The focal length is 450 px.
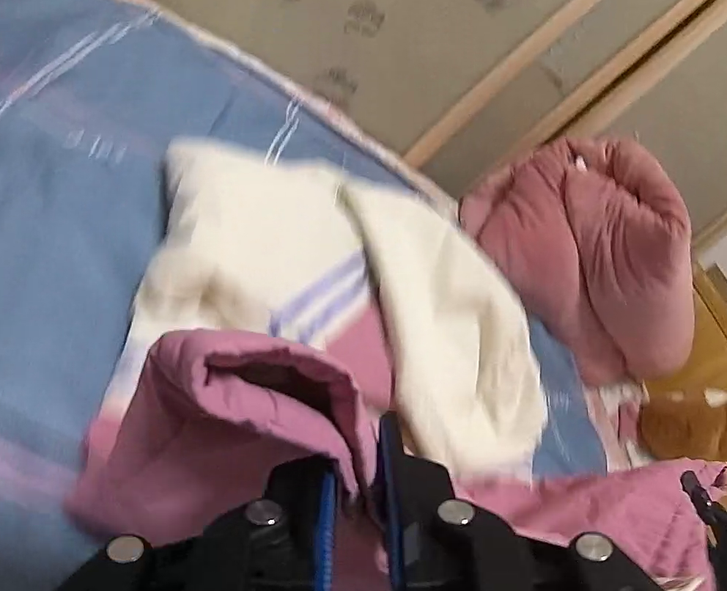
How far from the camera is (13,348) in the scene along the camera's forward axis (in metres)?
0.226

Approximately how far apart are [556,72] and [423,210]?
0.777 m

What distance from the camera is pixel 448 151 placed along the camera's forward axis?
1121 millimetres

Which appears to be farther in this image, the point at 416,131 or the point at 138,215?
the point at 416,131

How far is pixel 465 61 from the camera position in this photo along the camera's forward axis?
3.026 feet

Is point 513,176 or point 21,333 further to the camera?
point 513,176

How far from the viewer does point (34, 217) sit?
0.289m

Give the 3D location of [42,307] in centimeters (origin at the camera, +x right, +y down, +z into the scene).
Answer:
(-22.4, 0.6, 25.8)

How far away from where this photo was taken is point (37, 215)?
29.2cm

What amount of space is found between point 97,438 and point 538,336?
0.903 meters

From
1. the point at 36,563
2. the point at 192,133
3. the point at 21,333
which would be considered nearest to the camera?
the point at 36,563

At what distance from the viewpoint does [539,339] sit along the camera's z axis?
0.938 meters

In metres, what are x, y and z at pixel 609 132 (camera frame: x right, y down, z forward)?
(0.680, -0.456, 1.058)

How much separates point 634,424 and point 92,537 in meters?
1.242

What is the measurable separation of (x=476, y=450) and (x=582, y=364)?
0.717 m

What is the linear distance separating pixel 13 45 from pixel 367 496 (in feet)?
2.009

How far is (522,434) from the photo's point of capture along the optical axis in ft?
1.639

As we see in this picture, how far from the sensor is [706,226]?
1.339 m

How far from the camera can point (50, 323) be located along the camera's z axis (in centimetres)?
25.7

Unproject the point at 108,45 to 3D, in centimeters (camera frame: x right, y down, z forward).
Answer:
(-35.3, -35.3, 48.4)

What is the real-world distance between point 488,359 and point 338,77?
0.757m

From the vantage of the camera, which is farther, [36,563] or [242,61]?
[242,61]

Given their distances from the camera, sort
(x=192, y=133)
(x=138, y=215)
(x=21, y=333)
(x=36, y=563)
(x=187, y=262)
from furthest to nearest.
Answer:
(x=192, y=133)
(x=138, y=215)
(x=187, y=262)
(x=21, y=333)
(x=36, y=563)
